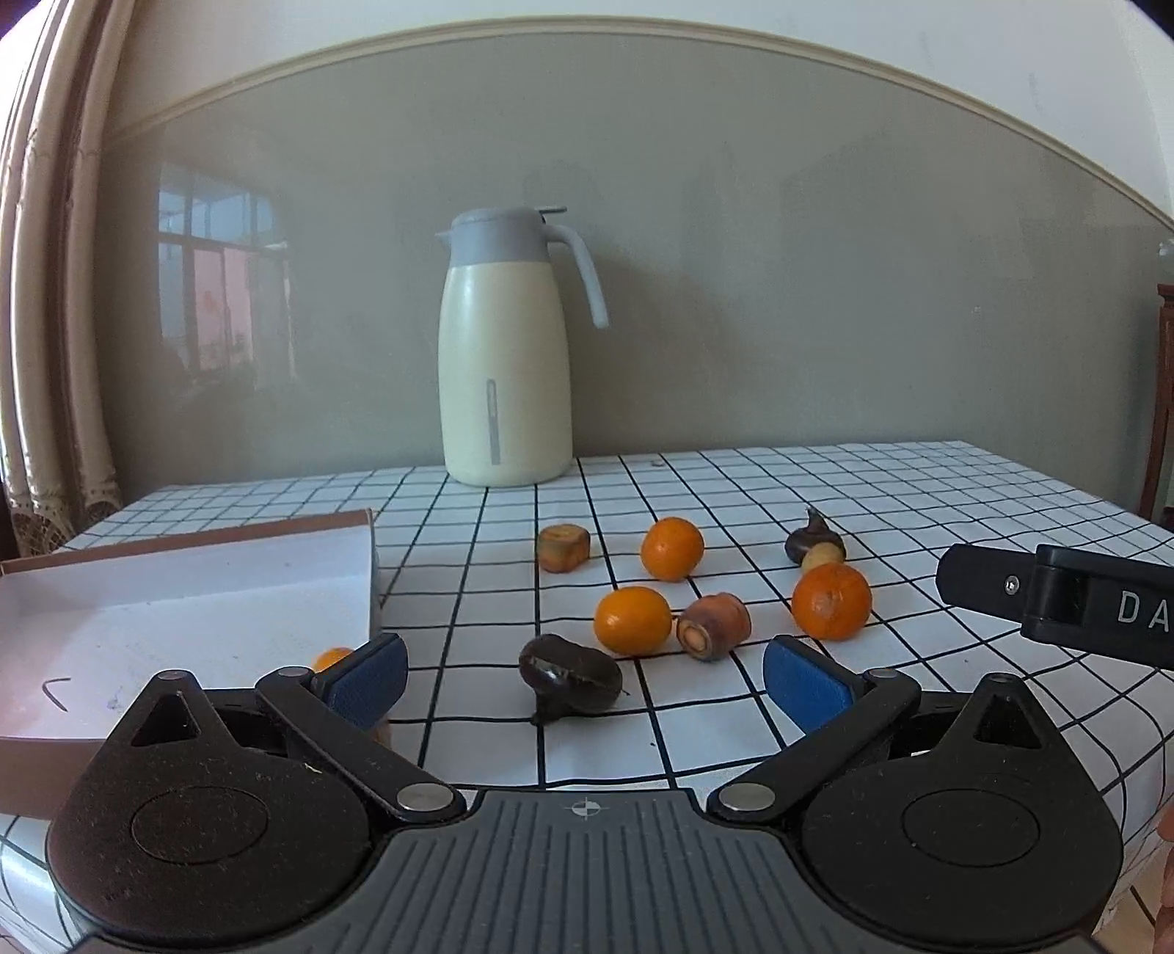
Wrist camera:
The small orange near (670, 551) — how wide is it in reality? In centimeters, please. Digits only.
3.8
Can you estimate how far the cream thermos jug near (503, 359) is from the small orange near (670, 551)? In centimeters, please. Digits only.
25.7
